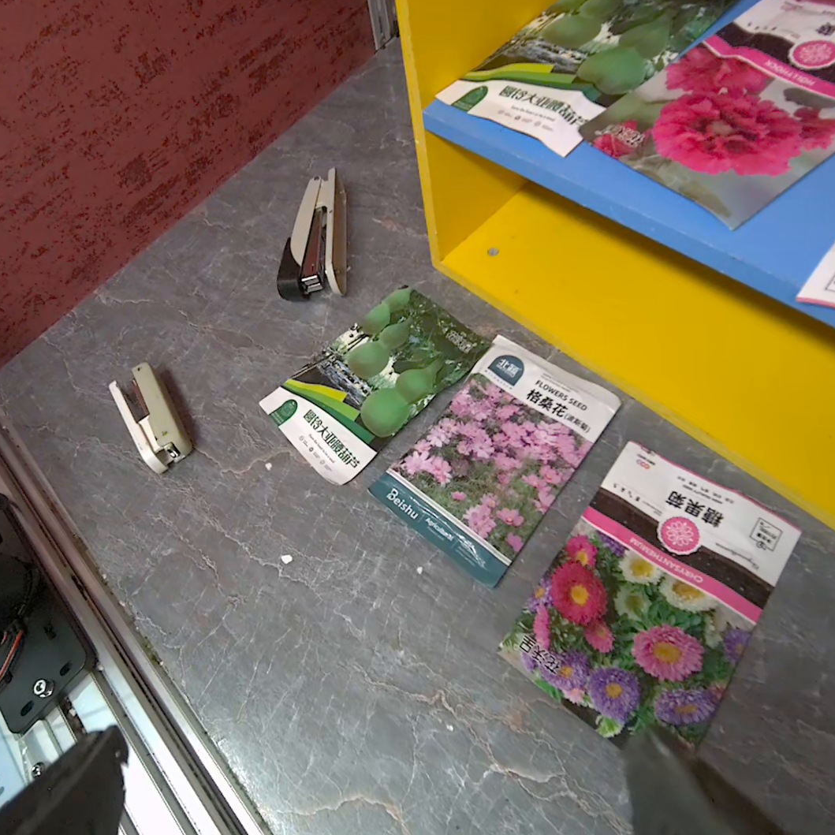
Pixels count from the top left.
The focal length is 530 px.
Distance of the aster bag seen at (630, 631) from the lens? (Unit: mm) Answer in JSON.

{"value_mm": 330}

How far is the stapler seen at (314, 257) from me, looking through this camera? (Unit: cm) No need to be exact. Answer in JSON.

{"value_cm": 51}

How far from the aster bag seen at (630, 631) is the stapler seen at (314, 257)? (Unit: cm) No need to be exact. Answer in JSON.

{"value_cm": 40}

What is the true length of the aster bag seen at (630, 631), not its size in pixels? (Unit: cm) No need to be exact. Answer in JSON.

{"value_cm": 17}

